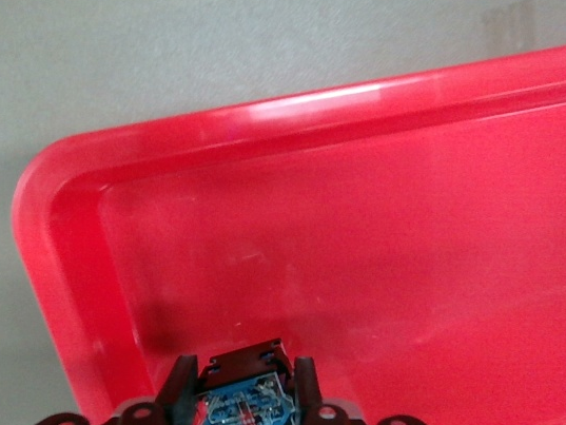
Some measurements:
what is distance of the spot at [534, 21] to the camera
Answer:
0.180 m.
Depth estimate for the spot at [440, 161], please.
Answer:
0.189 m.
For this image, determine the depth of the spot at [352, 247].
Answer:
0.194 m.
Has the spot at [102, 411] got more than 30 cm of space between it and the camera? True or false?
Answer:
False.
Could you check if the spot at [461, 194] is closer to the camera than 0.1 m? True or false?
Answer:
False.
